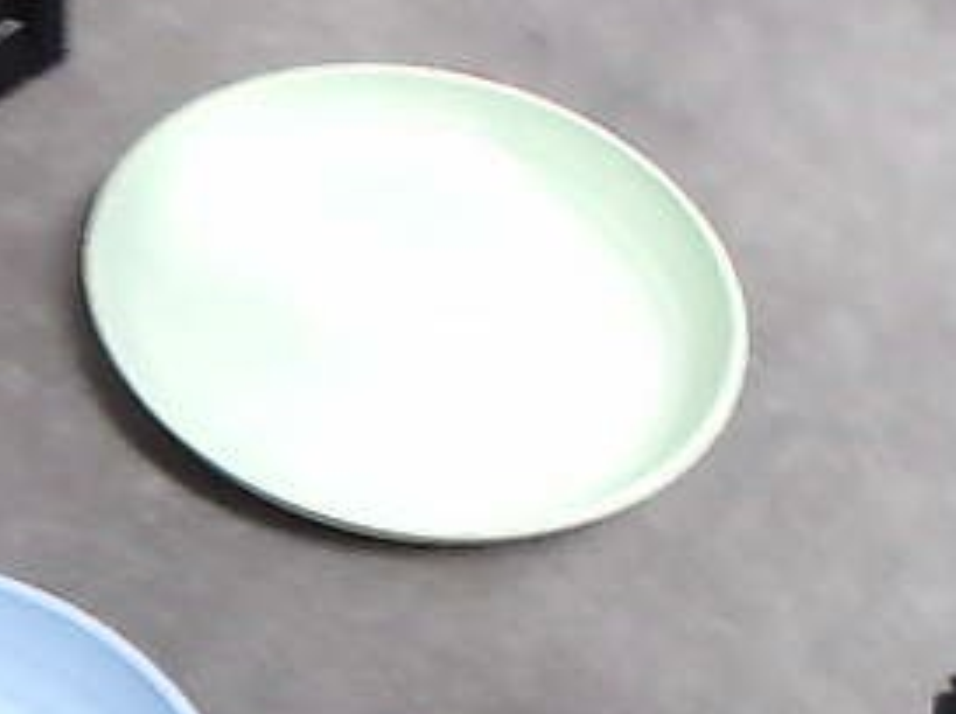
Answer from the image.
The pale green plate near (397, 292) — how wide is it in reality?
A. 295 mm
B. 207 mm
B.

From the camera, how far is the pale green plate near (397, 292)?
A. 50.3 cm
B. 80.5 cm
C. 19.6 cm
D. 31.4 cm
A.

